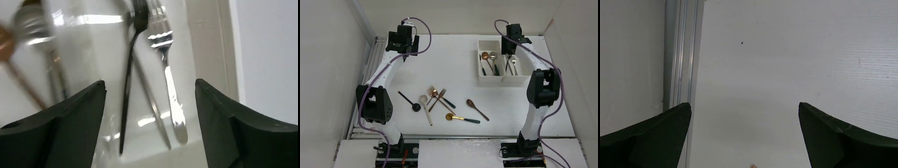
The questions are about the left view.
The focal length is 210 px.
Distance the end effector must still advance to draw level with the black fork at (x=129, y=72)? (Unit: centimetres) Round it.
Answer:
7 centimetres.
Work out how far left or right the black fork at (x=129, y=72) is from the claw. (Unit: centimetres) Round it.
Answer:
Roughly 3 centimetres to the left.
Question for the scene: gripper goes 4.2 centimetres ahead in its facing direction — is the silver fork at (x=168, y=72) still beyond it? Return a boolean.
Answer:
true
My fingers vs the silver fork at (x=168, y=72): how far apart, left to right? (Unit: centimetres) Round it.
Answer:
For the silver fork at (x=168, y=72): 2 centimetres to the right.
